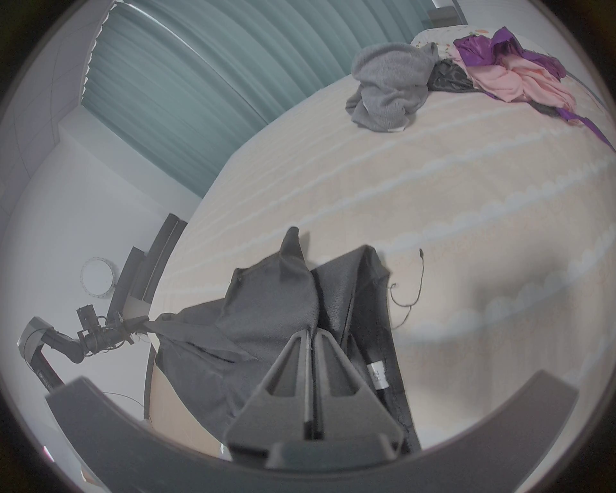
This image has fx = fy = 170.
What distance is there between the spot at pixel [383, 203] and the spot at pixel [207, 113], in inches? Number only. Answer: 76.2
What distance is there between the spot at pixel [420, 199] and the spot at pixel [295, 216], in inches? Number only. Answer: 6.5
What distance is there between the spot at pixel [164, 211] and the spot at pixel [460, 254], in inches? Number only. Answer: 110.7
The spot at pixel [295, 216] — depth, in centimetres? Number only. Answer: 24.4
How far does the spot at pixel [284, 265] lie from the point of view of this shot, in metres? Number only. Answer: 0.161
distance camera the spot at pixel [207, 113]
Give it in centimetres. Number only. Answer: 118.7
